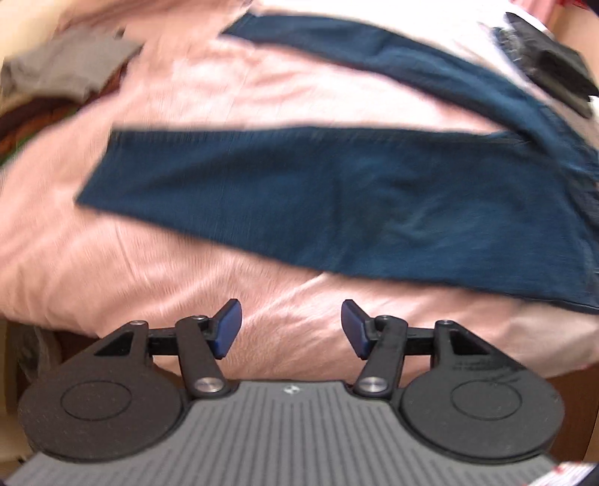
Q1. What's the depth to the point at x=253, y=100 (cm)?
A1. It's 36.5 centimeters away.

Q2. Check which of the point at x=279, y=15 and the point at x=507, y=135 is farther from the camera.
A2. The point at x=279, y=15 is further away.

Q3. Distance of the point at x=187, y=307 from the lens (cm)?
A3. It's roughly 24.4 centimeters from the lens.

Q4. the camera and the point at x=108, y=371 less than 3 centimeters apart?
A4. no

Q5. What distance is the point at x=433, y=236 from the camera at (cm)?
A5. I'd estimate 26.5 centimeters.

